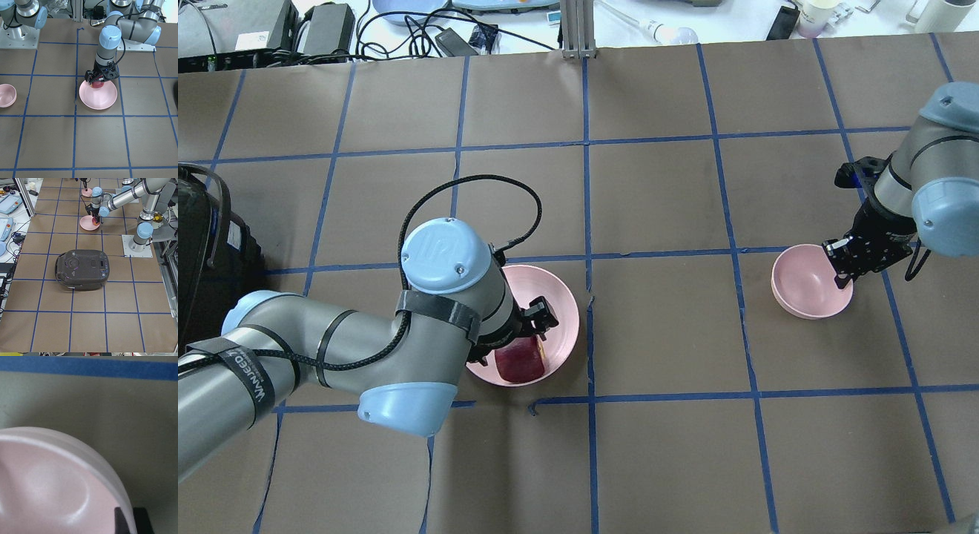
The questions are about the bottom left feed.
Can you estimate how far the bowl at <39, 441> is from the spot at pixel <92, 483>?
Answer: My estimate is 62 millimeters.
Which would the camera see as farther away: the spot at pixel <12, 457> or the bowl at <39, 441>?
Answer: the spot at pixel <12, 457>
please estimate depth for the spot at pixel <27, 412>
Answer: Maybe 169 millimeters.
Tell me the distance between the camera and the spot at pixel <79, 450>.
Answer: 138 millimeters or so.
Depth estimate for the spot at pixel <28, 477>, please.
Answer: Maybe 181 millimeters.
